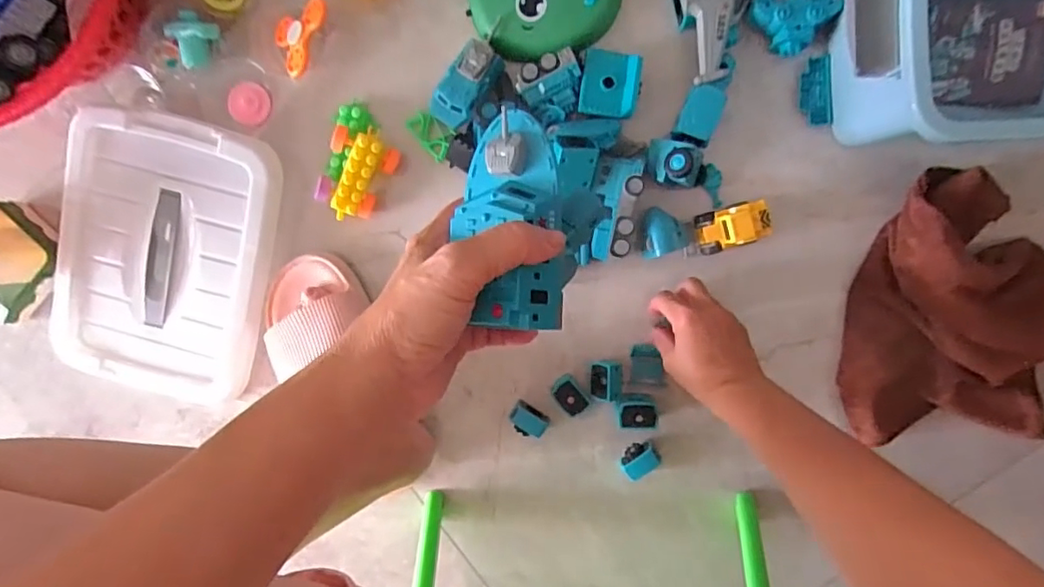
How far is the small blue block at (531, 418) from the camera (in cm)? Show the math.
Edge pixels: (511, 409), (545, 431)
Real size: about 4.0 cm
Apparent size = sqrt((545 - 511)^2 + (431 - 409)^2) = 40 px
Focal length: about 560 px
Depth = focal length * real size / apparent size = 560 * 4.0 / 40 = 56.0 cm
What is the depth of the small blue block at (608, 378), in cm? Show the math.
Edge pixels: (609, 359), (609, 402)
Real size: about 4.1 cm
Apparent size = 402 - 359 = 43 px
Depth = focal length * real size / apparent size = 560 * 4.1 / 43 = 53.4 cm
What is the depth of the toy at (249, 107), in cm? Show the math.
Edge pixels: (249, 81), (249, 127)
Real size: about 4.5 cm
Apparent size = 127 - 81 = 46 px
Depth = focal length * real size / apparent size = 560 * 4.5 / 46 = 54.8 cm
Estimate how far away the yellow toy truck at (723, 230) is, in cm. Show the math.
Edge pixels: (685, 248), (771, 223)
Real size: about 8.3 cm
Apparent size = sqrt((771 - 685)^2 + (248 - 223)^2) = 90 px
Depth = focal length * real size / apparent size = 560 * 8.3 / 90 = 51.6 cm
